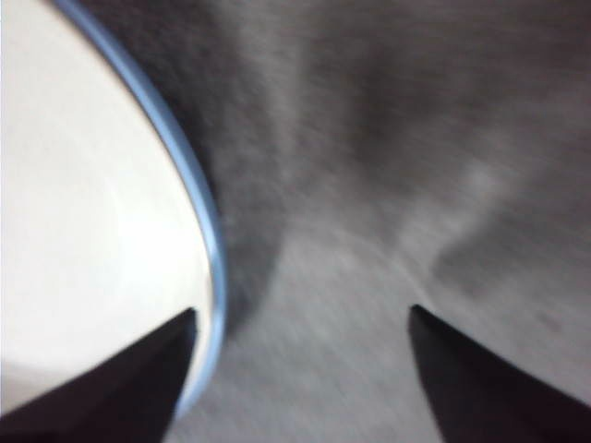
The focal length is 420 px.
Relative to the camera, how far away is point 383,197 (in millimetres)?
127

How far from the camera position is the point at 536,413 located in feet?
0.230

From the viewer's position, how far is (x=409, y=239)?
5.16 inches

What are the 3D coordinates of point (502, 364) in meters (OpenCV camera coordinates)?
(0.042, 0.030, 0.087)

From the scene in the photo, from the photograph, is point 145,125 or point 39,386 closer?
point 145,125

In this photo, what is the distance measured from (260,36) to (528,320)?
0.118 meters

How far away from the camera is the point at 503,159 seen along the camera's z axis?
0.113 meters

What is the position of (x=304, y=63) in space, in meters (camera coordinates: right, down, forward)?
(0.000, -0.044, 0.116)

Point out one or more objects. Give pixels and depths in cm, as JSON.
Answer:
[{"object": "white plate", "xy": [83, 230], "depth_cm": 15.2}]

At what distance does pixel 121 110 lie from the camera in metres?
0.121

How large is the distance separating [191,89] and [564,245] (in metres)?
0.119

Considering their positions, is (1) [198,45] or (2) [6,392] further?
(2) [6,392]

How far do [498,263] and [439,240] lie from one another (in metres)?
0.019

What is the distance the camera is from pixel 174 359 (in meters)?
0.103

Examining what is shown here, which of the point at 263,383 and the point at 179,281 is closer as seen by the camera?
the point at 179,281

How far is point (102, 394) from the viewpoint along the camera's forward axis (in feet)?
0.252

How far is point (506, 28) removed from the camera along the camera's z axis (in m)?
0.100

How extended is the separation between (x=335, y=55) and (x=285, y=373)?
12.4 centimetres
